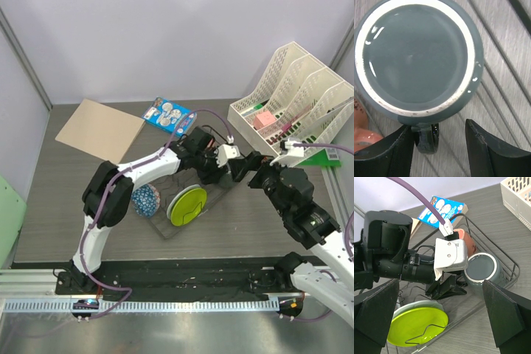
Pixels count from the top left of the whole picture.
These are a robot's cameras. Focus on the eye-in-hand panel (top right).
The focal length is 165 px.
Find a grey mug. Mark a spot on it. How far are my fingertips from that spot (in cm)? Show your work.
Where the fingertips would meet: pixel (441, 121), depth ≈ 14.9 cm
Grey mug: pixel (416, 58), depth ≈ 10.0 cm
Ahead = object depth - fingertip depth = 10.0 - 14.9 = -4.9 cm
Right of the fingertips ≈ -1.5 cm
Down from the fingertips ≈ -4.4 cm
Distance = sqrt(ahead^2 + right^2 + down^2) = sqrt((-4.9)^2 + (-1.5)^2 + (-4.4)^2) = 6.8 cm
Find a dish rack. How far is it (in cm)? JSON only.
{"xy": [499, 104], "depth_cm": 20.9}
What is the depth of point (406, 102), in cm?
10.2
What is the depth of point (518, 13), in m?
0.202
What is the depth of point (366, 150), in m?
0.078
